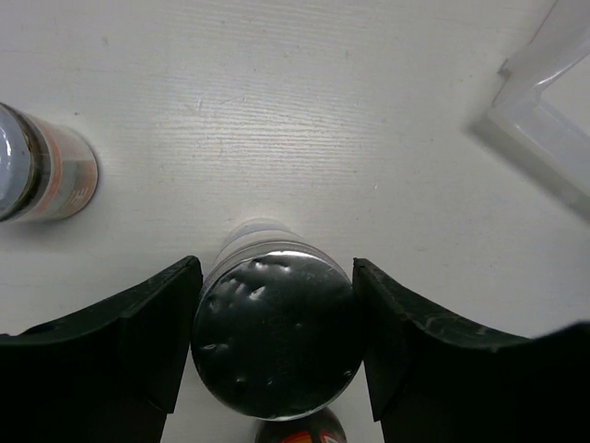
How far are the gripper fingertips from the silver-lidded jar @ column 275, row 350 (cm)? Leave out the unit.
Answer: 4.3
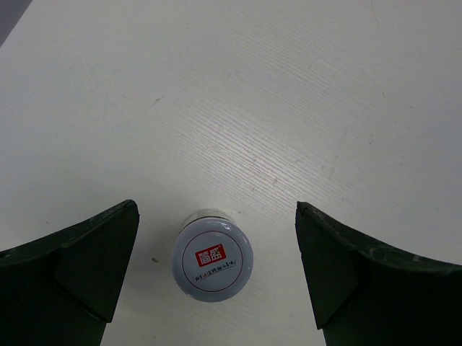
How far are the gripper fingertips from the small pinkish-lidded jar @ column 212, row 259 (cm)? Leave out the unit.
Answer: 7.2
